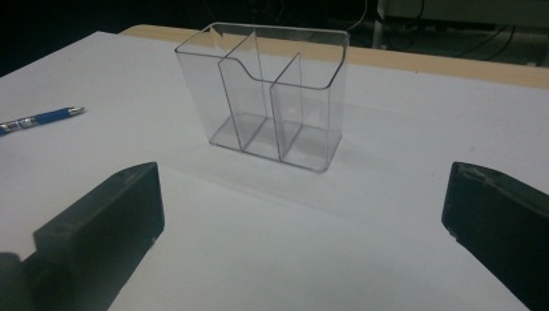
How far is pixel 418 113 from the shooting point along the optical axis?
297mm

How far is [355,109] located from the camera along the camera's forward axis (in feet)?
1.027

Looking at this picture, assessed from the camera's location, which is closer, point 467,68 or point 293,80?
point 293,80

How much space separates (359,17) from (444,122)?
183.9 cm

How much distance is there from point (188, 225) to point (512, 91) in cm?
35.6

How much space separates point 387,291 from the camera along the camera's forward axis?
7.09 inches

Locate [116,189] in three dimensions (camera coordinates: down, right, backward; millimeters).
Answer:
(8, -37, -68)

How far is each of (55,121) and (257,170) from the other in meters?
0.280

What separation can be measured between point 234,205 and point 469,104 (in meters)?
0.263

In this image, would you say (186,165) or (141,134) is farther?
(141,134)

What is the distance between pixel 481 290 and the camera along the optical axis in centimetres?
17.5

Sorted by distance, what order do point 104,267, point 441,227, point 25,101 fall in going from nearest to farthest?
point 104,267, point 441,227, point 25,101

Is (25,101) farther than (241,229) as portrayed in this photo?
Yes

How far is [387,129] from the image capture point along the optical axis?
0.936 ft

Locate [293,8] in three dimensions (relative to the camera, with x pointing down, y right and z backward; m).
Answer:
(-0.895, 0.114, -1.747)

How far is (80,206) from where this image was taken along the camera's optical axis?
6.2 centimetres

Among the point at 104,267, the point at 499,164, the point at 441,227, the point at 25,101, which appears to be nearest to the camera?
the point at 104,267

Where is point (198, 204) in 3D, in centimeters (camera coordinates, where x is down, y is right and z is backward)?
(4.1, -6.4, -24.4)

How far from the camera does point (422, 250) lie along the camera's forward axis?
0.196 meters

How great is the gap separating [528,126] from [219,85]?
0.285 meters

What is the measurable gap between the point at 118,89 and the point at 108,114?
0.198ft

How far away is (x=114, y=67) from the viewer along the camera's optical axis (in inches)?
17.91

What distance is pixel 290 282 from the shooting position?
0.190 meters
